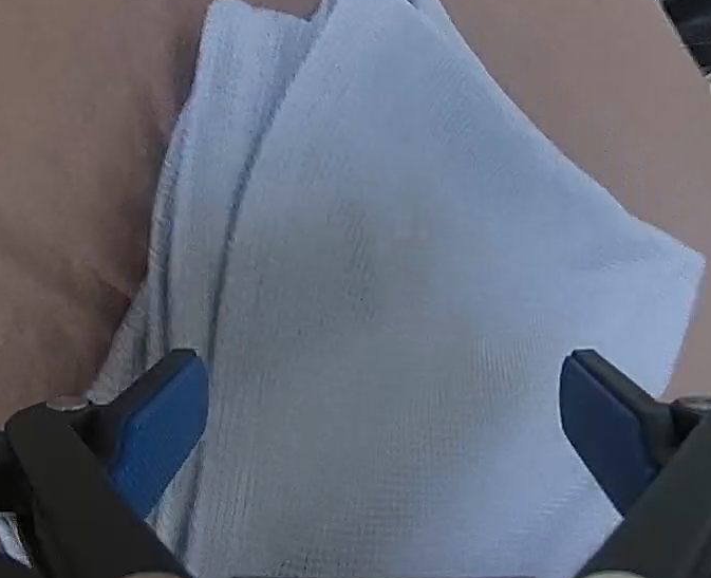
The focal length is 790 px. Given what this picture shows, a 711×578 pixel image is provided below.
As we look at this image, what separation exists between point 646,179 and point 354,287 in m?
0.33

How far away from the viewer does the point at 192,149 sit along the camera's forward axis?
191 millimetres

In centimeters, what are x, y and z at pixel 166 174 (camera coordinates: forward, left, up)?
(18.6, 4.6, 2.7)

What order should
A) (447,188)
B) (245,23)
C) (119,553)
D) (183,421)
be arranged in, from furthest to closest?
(447,188) > (245,23) > (183,421) > (119,553)

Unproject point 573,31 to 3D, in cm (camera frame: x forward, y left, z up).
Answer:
(42.2, -12.4, 14.5)

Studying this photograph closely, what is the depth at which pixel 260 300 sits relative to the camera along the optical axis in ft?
0.67

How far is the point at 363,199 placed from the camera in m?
0.24

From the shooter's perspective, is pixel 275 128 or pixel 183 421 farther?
pixel 275 128

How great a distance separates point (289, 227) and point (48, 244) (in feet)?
0.24

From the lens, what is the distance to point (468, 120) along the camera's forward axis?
0.27m

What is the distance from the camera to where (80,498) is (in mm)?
80

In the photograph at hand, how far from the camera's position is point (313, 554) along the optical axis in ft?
0.68

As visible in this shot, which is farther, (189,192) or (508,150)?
(508,150)

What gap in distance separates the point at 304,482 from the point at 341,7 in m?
0.14

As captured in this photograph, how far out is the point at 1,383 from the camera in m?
0.15

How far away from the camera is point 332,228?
0.23m

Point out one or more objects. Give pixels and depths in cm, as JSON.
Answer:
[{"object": "light blue knit garment", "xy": [369, 205], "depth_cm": 23.8}]

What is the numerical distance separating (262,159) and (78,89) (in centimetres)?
5.6
